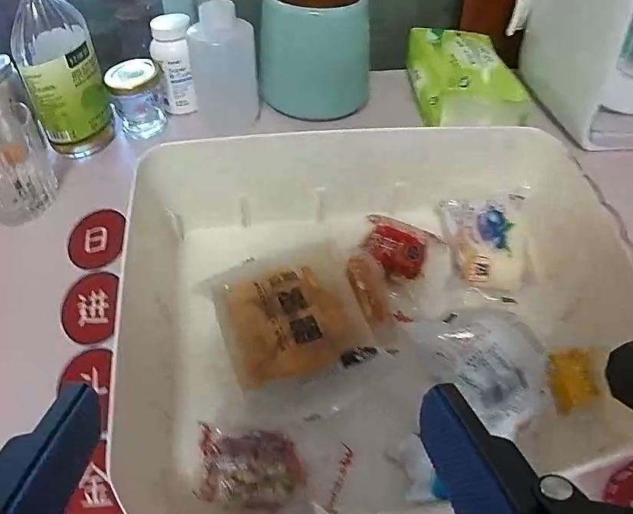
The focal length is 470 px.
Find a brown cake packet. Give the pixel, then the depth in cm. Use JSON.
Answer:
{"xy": [297, 321], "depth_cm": 27.3}

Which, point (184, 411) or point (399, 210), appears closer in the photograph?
point (184, 411)

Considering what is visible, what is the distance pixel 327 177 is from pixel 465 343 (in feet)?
0.52

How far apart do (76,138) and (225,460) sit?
0.33 meters

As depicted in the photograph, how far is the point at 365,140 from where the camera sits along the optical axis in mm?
323

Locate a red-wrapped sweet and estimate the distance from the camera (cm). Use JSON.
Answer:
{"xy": [400, 245], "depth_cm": 33.0}

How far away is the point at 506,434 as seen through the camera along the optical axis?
235 mm

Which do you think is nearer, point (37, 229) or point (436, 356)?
point (436, 356)

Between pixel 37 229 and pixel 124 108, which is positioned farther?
pixel 124 108

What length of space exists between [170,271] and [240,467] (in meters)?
0.16

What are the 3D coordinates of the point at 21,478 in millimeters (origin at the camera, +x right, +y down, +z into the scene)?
(-53, 41, 67)

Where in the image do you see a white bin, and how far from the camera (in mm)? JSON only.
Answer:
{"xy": [334, 145], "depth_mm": 324}

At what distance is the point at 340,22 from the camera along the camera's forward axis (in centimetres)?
38.0

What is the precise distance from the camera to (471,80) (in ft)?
1.35

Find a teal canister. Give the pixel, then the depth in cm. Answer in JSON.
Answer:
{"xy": [315, 46], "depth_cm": 39.3}

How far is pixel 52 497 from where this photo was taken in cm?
7.3

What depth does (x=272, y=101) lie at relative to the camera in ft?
1.49

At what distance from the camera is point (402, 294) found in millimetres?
332

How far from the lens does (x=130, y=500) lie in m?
0.19

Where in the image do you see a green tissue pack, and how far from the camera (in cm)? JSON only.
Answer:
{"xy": [469, 75], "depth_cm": 41.3}

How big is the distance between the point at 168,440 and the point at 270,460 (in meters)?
0.07

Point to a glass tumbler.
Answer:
(13,174)

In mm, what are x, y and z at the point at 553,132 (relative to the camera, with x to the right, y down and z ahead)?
(277, -142, 483)
